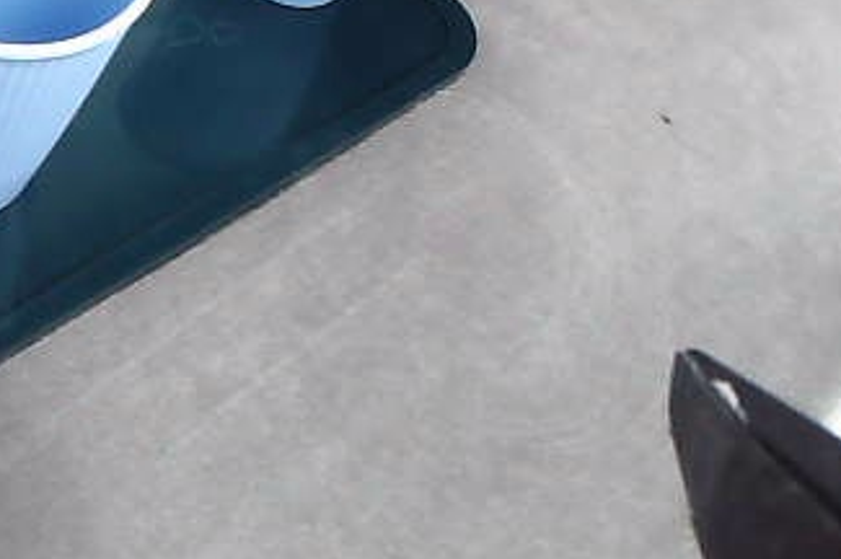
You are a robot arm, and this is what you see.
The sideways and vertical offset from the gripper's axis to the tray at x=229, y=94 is 35 mm left and 75 mm down.
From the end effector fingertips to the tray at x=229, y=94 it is 314 mm.
